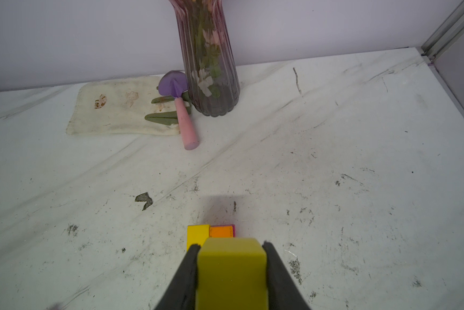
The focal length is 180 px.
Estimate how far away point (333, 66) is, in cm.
39.7
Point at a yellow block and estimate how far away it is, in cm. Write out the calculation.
Position in the image: (231, 291)
Opposite edges: (197, 276), (265, 276)
Size in the image = 265 − 197 = 68 px
Actual size ≈ 2.8 cm
Distance from the camera = focal length × actual size / size in the image = 180 × 2.8 / 68 = 7.4 cm
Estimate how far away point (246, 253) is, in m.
0.078
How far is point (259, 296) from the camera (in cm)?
7.5
